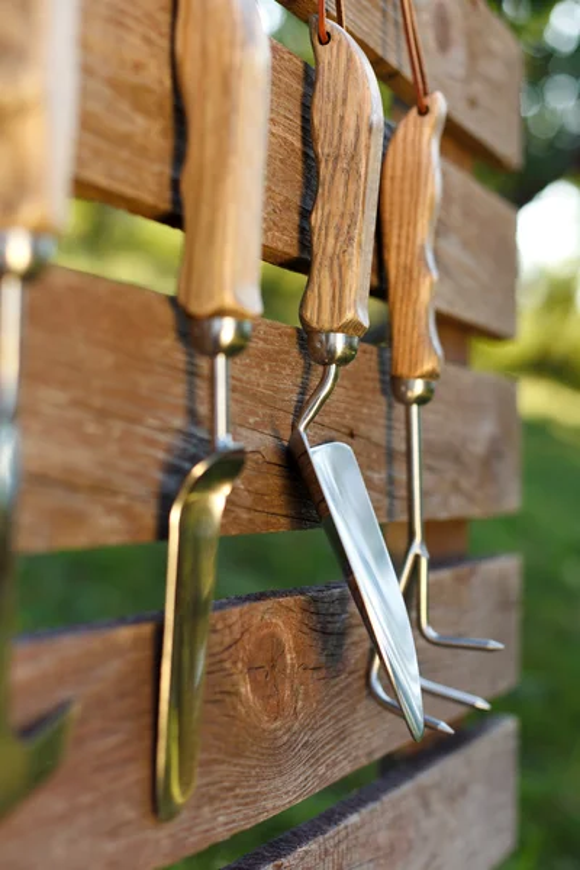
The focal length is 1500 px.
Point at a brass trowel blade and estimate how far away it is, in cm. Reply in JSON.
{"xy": [189, 621], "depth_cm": 53.9}
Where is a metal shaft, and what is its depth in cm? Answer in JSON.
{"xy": [221, 403], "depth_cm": 55.5}
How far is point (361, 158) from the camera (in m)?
0.65
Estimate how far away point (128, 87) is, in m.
0.55
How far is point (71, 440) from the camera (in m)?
0.52
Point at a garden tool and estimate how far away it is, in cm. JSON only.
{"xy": [337, 341], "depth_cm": 63.6}
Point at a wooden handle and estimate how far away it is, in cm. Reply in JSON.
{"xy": [344, 184], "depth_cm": 64.7}
